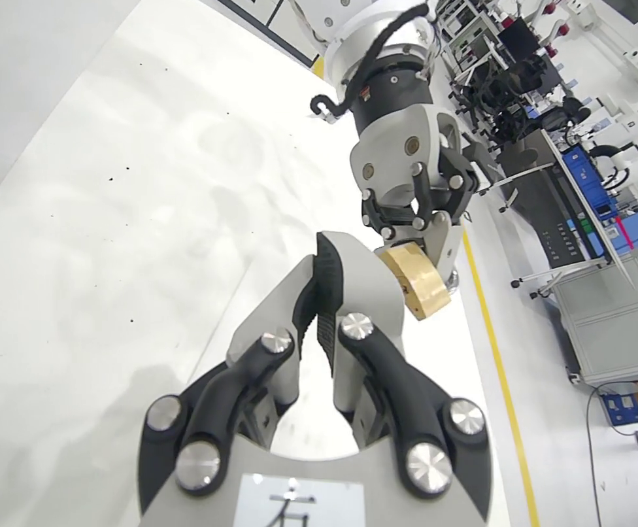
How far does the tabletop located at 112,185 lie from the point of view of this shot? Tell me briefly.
Looks like 26.9 cm.

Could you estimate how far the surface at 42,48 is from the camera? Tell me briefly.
The camera is 103.2 cm from the surface at 42,48.

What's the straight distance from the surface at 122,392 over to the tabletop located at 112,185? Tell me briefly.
I get 18.2 cm.

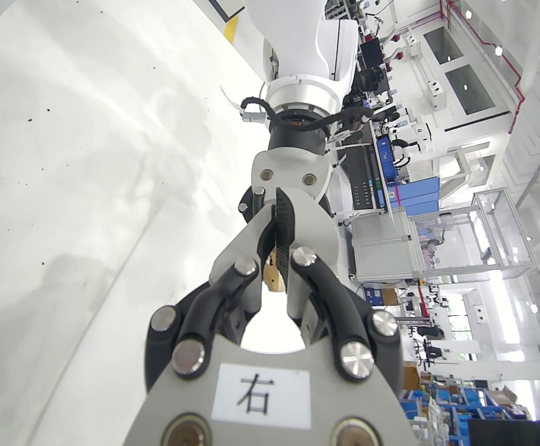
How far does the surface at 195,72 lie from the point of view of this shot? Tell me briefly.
Looks like 36.9 cm.

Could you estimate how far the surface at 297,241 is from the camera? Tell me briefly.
The camera is 10.4 cm from the surface at 297,241.

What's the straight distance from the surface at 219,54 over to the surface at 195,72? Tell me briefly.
I get 11.4 cm.

